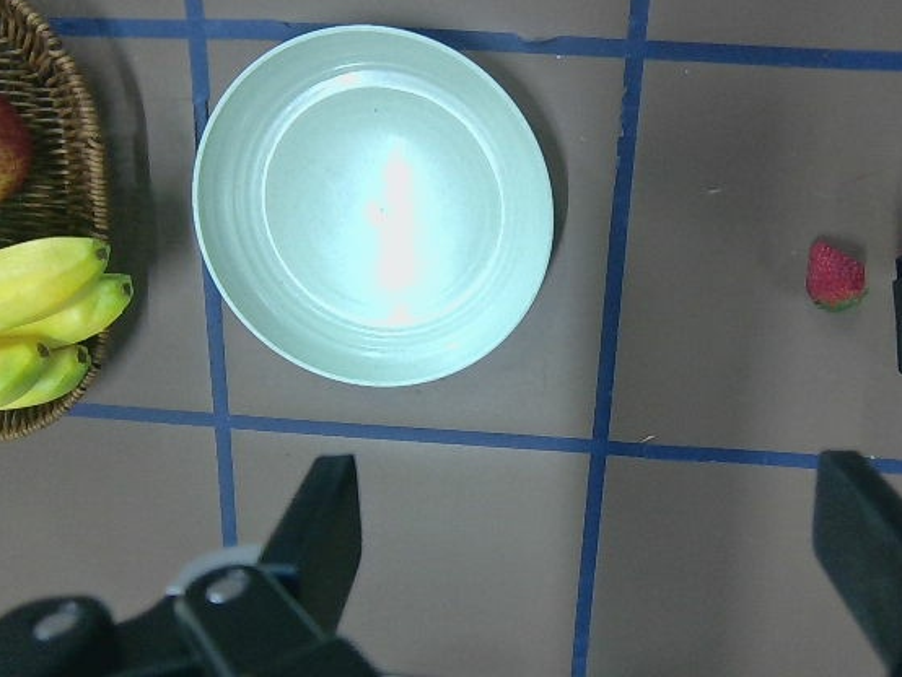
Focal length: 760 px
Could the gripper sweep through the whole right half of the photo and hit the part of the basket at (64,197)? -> No.
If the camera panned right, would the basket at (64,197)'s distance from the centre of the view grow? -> Yes.
